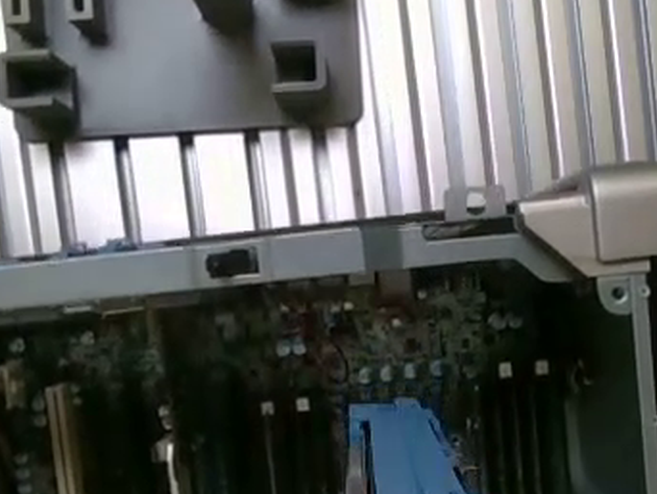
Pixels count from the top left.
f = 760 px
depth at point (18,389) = 17 in
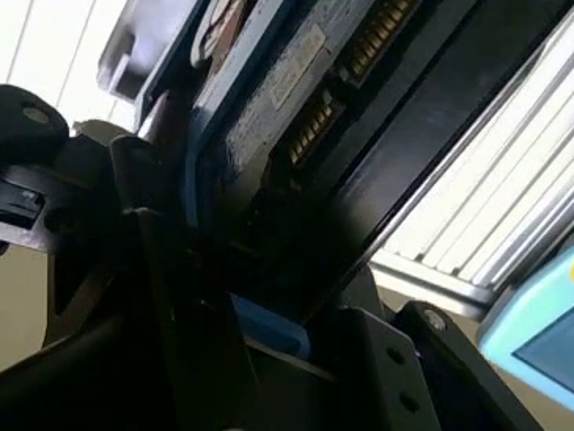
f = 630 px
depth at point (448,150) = 4 in
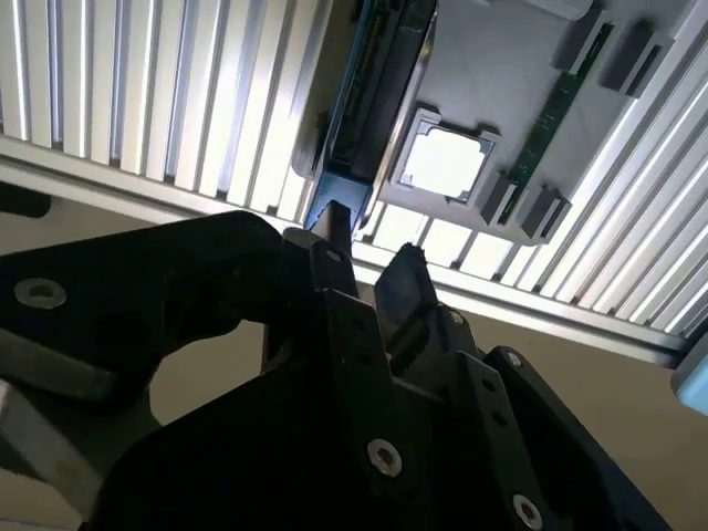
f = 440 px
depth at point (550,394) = 4 in
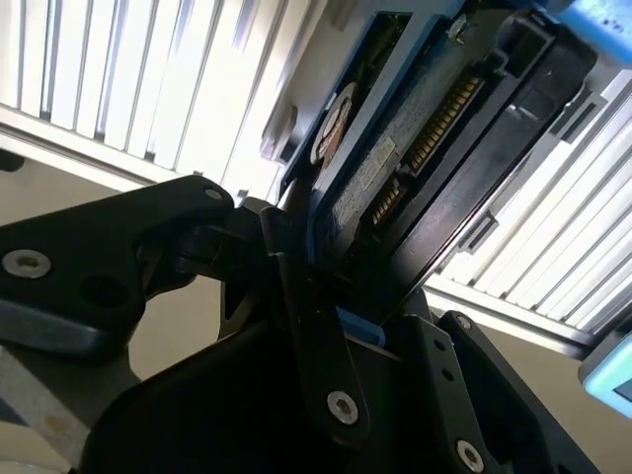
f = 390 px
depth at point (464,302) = 15 in
